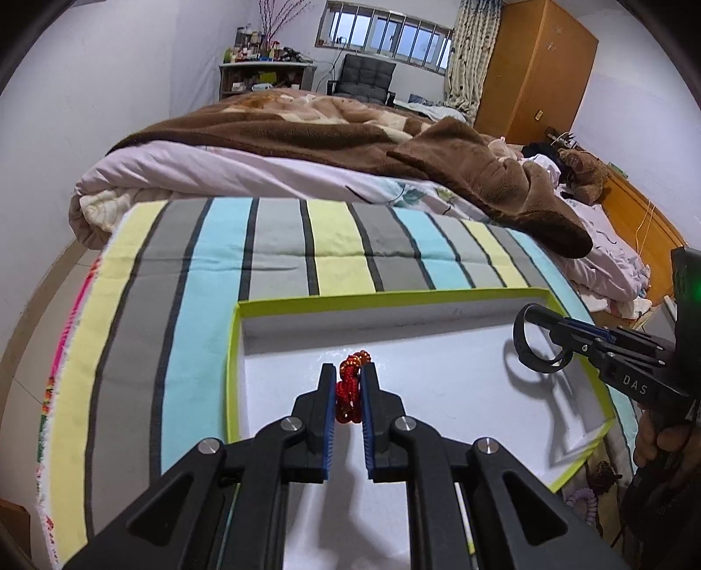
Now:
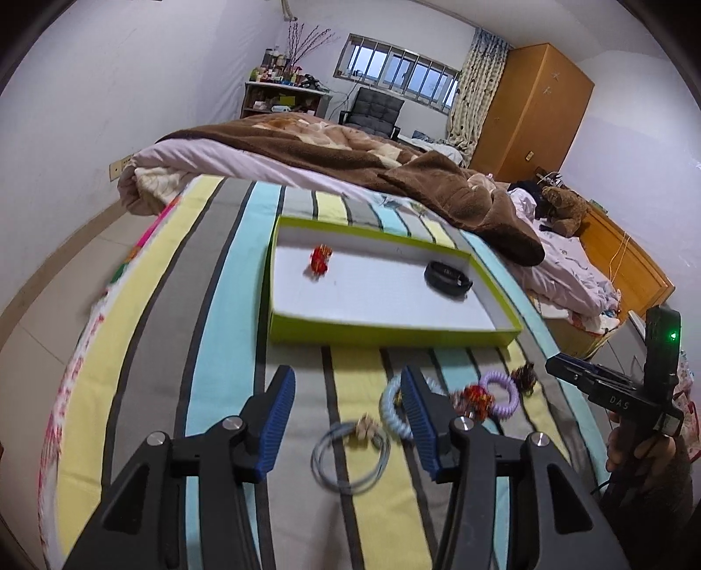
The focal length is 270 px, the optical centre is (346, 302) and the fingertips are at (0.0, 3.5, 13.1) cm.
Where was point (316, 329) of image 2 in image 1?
out of view
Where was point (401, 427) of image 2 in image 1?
out of view
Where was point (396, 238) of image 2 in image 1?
[451, 295]
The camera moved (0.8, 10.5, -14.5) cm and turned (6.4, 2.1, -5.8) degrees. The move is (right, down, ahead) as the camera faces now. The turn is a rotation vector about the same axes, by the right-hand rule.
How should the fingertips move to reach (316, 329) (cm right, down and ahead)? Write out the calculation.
Match in image 1: out of view, so can't triangulate
Depth ≈ 19.6 cm
Right of the camera = (x − centre x) × depth ÷ focal length = (316 − 346) × 19.6 ÷ 270 = -2.2 cm
Down from the camera = (y − centre y) × depth ÷ focal length = (329 − 302) × 19.6 ÷ 270 = 2.0 cm
From the fingertips = (right, down, depth) − fingertips = (-2.2, 2.0, 19.6) − (0.0, 3.5, 13.1) = (-2.2, -1.5, 6.5) cm
Is that point where the fingertips would close? no
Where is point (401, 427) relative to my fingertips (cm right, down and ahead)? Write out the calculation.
Match in image 1: out of view, so can't triangulate
Depth ≈ 17.4 cm
Right of the camera ≈ 3.9 cm
Down from the camera ≈ 8.9 cm
From the fingertips = (right, down, depth) − fingertips = (3.9, 8.9, 17.4) − (0.0, 3.5, 13.1) = (3.9, 5.4, 4.3) cm
Is that point where the fingertips would close? no
